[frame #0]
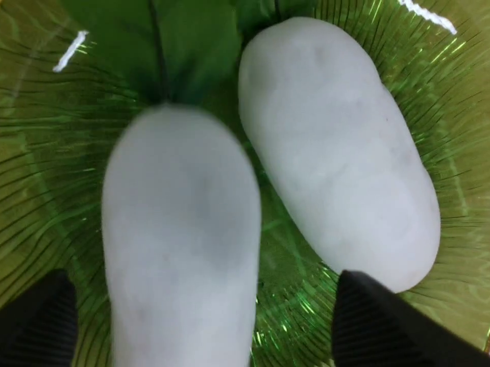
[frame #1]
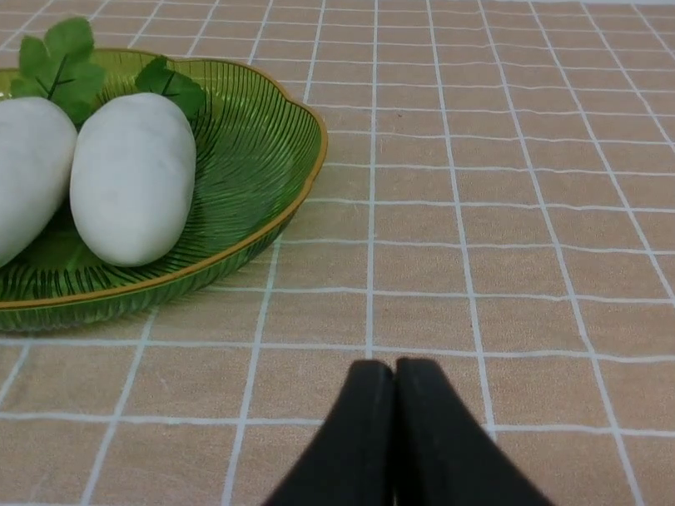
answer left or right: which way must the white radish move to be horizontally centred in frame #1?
right

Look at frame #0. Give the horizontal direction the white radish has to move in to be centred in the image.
left

